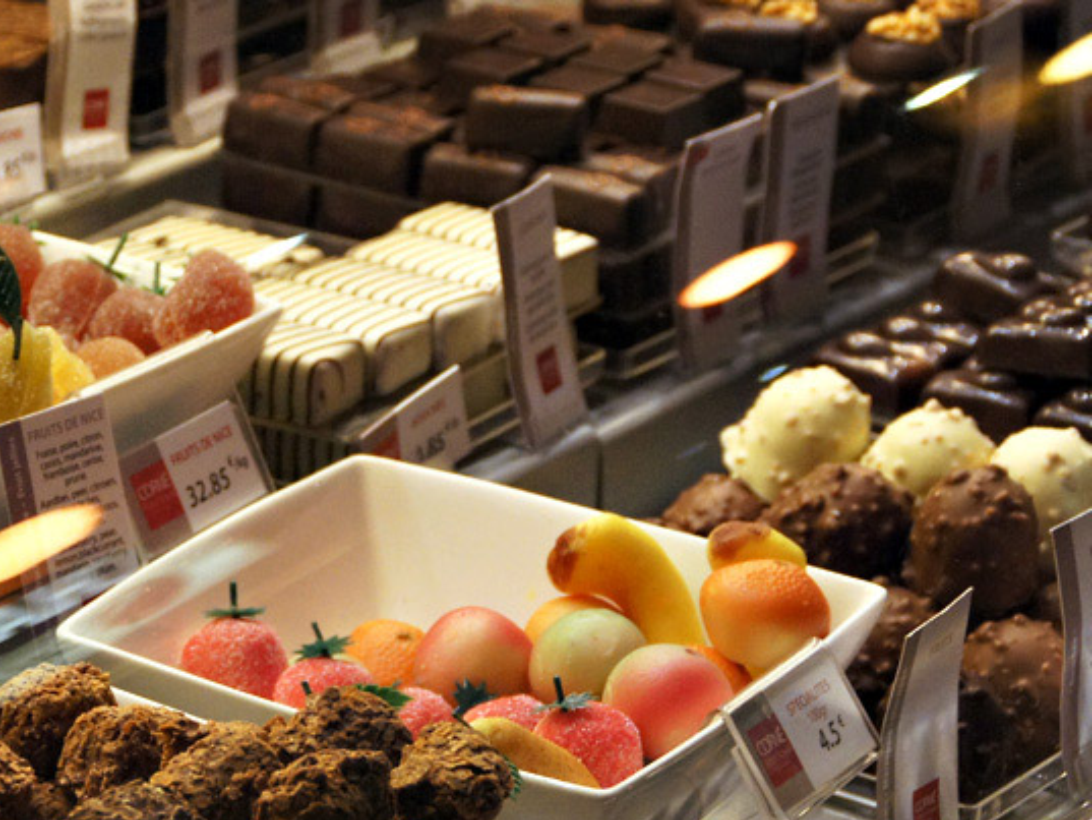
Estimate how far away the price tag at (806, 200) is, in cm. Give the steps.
Edge pixels: (807, 85), (793, 321)
Real span ≈ 8.9 cm
Span in pixels = √((807 − 793)² + (321 − 85)²) = 236 px
Focal length ≈ 3710 px
Distance from the camera = focal length × real span ÷ span in pixels = 3710 × 8.9 ÷ 236 = 139.9 cm
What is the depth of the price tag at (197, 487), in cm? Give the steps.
Edge pixels: (130, 512), (258, 444)
Real span ≈ 4.3 cm
Span in pixels = √((258 − 130)² + (512 − 444)²) = 145 px
Distance from the camera = focal length × real span ÷ span in pixels = 3710 × 4.3 ÷ 145 = 110.0 cm
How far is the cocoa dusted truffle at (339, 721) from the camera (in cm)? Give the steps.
Edge pixels: (267, 731), (411, 736)
Real span ≈ 3.5 cm
Span in pixels = √((411 − 267)² + (736 − 731)²) = 144 px
Distance from the camera = focal length × real span ÷ span in pixels = 3710 × 3.5 ÷ 144 = 90.2 cm
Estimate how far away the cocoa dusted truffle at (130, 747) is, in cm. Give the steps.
Edge pixels: (54, 774), (204, 725)
Real span ≈ 3.9 cm
Span in pixels = √((204 − 54)² + (774 − 725)²) = 158 px
Distance from the camera = focal length × real span ÷ span in pixels = 3710 × 3.9 ÷ 158 = 91.6 cm
